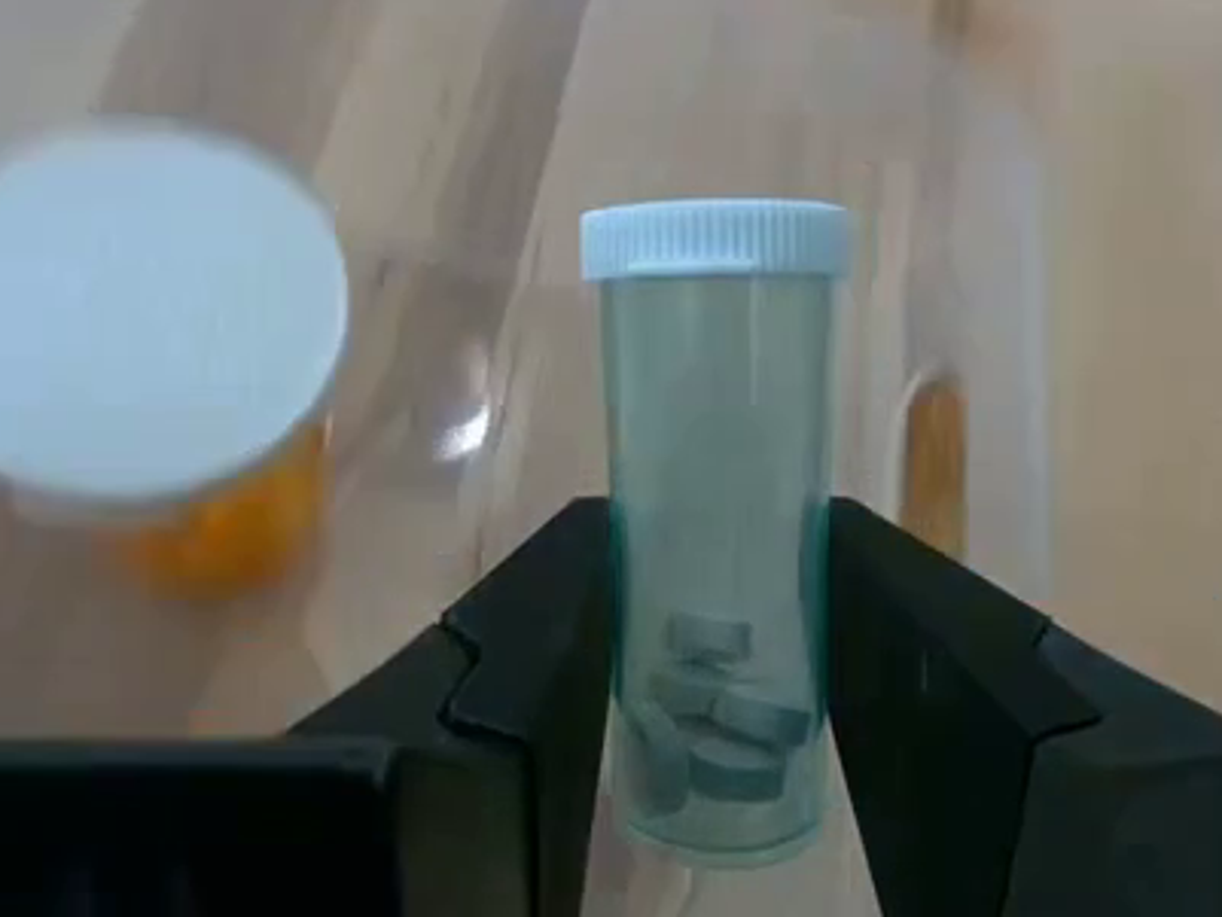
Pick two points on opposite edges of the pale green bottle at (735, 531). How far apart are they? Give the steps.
True size ≈ 2.1 cm
Edge pixels: (614, 531), (827, 531)
Size in the image = 827 - 614 = 213 px
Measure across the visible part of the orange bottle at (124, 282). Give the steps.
True size ≈ 4.9 cm
Edge pixels: (95, 529), (144, 124)
Size in the image = sqrt((144 - 95)^2 + (529 - 124)^2) = 408 px
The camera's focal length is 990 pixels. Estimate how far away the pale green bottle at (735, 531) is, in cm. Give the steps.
Depth = focal length * true size / size in the image = 990 * 2.1 / 213 = 9.8 cm
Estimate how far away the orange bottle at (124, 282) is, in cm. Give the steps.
Depth = focal length * true size / size in the image = 990 * 4.9 / 408 = 11.9 cm
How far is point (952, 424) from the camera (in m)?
0.222
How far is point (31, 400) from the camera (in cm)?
10.6
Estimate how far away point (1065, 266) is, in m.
0.248
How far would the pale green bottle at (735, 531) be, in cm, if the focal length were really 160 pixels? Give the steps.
Depth = focal length * true size / size in the image = 160 * 2.1 / 213 = 1.6 cm
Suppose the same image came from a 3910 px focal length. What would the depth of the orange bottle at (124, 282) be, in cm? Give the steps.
Depth = focal length * true size / size in the image = 3910 * 4.9 / 408 = 47.0 cm
